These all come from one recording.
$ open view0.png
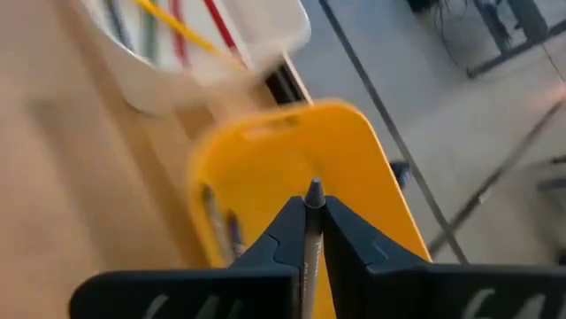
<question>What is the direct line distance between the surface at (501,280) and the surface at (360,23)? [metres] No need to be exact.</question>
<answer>2.2 m</answer>
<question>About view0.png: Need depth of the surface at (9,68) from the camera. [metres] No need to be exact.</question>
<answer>0.2 m</answer>
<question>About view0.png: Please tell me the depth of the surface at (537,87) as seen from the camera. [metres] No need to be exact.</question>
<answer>2.7 m</answer>
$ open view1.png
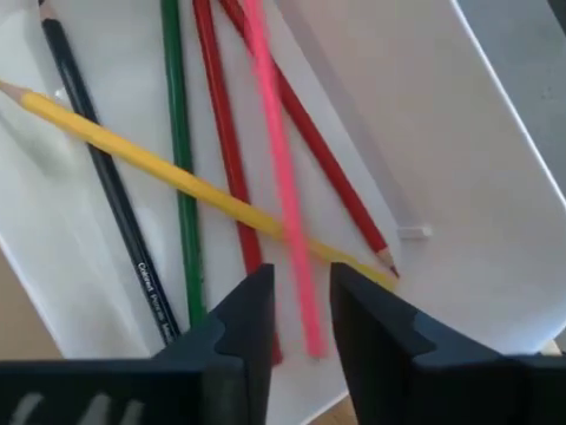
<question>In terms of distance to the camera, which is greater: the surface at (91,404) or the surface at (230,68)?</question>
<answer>the surface at (230,68)</answer>
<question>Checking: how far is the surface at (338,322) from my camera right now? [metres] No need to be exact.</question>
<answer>0.1 m</answer>
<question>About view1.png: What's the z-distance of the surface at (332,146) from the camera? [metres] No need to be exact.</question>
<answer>0.2 m</answer>
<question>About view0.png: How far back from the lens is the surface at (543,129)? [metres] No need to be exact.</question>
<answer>2.7 m</answer>
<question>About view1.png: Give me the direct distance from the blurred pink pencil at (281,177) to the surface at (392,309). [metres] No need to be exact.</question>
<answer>0.1 m</answer>
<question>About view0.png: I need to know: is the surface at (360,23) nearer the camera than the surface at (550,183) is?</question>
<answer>yes</answer>
